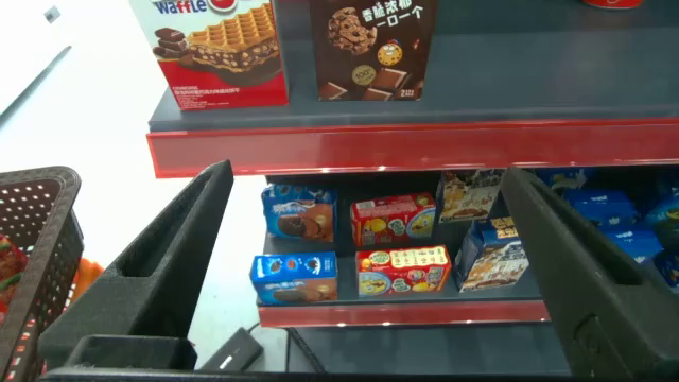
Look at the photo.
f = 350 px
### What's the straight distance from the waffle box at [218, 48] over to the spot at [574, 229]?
260 millimetres

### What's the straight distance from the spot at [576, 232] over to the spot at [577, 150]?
251 millimetres

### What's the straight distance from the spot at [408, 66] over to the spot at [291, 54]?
129 millimetres

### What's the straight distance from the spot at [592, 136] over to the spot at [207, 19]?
318 millimetres

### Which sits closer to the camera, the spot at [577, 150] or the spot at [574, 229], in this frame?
the spot at [574, 229]

